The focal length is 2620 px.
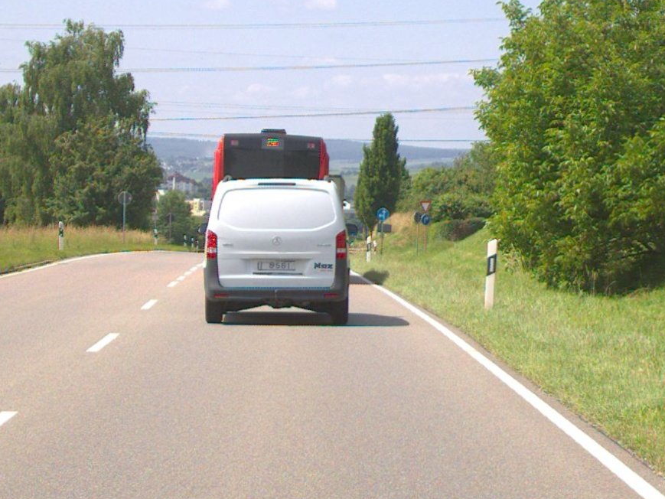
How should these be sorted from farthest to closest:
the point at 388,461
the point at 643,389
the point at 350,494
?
the point at 643,389 > the point at 388,461 > the point at 350,494

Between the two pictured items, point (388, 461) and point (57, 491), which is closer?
point (57, 491)

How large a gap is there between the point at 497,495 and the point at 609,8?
37318 millimetres

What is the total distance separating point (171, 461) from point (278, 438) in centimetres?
185

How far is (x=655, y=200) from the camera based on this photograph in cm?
4901

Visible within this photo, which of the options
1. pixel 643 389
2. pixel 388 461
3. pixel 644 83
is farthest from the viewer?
pixel 644 83

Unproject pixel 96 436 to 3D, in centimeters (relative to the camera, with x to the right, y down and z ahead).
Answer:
(-149, 118, 1657)

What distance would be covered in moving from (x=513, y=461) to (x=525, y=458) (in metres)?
0.08

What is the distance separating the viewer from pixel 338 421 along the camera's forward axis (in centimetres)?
1826

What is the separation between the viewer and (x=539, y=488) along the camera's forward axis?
14.1 m

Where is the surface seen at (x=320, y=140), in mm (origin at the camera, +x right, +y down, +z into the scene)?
(-261, -2298, 55683)

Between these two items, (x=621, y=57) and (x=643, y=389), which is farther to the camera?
(x=621, y=57)

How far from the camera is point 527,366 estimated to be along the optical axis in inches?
971

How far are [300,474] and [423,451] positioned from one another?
1546 millimetres

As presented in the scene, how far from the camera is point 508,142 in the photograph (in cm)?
5220

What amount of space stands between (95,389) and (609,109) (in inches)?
1195

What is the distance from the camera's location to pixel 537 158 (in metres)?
50.7

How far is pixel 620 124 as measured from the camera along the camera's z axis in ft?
162

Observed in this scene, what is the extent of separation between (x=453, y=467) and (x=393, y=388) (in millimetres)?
5955

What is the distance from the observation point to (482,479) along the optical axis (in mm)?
14454

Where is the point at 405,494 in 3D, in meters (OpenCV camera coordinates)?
(0.38, 1.27, 13.71)

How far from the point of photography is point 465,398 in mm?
20425

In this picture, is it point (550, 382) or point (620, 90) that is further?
point (620, 90)
